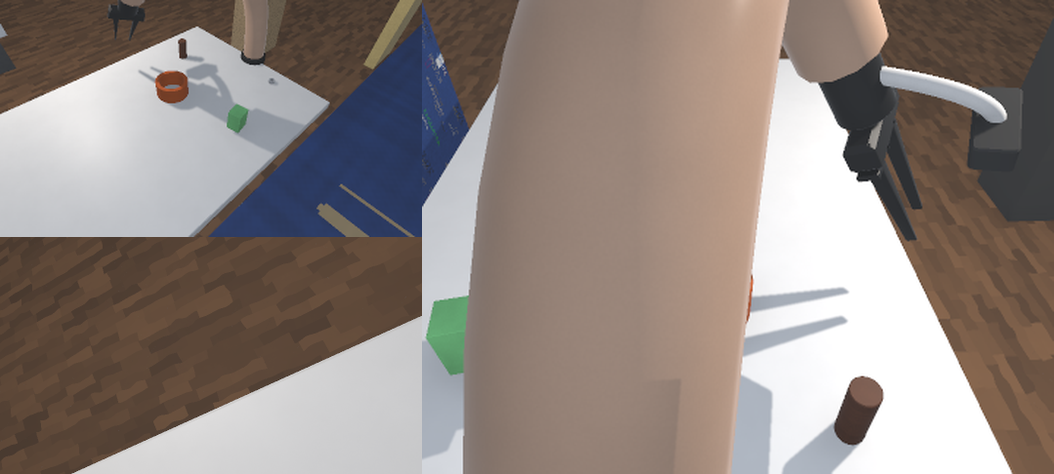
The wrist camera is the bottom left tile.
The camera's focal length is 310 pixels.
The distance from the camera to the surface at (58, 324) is 1.150 meters.
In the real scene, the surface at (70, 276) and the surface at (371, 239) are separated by 1.033 meters, point to point.
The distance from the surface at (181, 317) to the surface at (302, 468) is 0.862 meters.
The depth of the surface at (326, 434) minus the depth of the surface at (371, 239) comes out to -0.724 meters.
